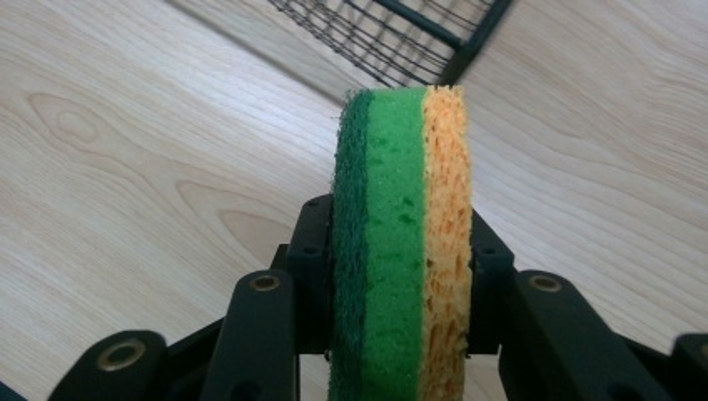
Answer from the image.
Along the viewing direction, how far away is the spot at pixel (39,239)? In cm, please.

19.4 cm

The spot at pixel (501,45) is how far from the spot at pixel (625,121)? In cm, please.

7.4 cm

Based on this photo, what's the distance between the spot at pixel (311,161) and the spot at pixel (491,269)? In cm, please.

13.1 cm

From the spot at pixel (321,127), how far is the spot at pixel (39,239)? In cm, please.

16.3 cm

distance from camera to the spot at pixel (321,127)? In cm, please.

19.1 cm

